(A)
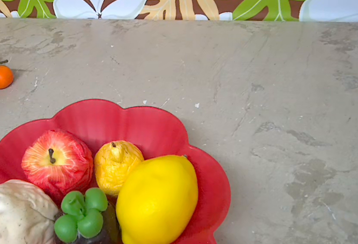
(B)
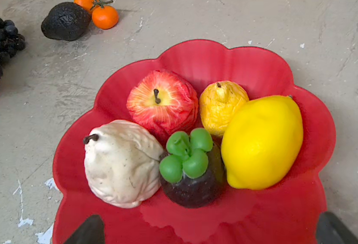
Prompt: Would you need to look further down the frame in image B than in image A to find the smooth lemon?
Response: No

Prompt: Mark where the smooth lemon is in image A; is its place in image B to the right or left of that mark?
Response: Right

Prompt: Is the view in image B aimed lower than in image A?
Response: Yes

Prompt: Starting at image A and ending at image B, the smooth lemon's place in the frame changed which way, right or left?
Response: Right

